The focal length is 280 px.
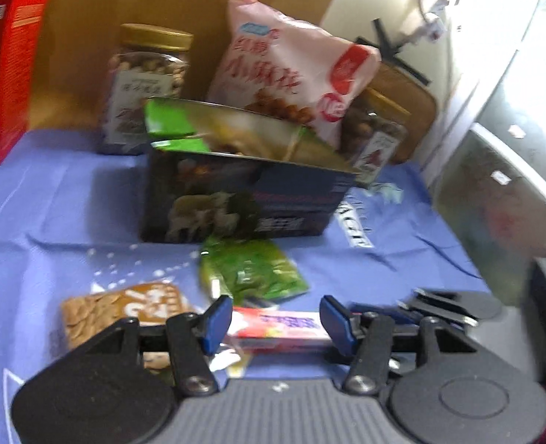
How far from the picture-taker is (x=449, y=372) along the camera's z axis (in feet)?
0.175

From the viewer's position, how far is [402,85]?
454 mm

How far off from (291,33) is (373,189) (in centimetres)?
29.7

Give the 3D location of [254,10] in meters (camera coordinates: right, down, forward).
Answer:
(-0.026, -0.279, 0.282)

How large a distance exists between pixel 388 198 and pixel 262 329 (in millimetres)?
392

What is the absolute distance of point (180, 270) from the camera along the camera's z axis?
0.198 metres

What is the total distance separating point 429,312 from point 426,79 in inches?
21.09

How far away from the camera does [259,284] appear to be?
211 mm

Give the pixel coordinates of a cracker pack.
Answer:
(122, 312)

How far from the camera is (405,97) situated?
0.479 metres

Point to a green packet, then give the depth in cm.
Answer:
[253,276], 21.4 cm

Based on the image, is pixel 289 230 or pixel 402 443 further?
pixel 289 230

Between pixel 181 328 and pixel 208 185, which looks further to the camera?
pixel 208 185

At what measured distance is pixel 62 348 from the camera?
0.113m

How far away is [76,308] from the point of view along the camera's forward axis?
5.03 inches

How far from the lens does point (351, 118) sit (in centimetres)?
41.1

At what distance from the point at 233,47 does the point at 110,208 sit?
24.9 centimetres

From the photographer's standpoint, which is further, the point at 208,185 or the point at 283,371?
the point at 208,185

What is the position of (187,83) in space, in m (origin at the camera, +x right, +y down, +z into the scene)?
(-0.125, -0.202, 0.351)
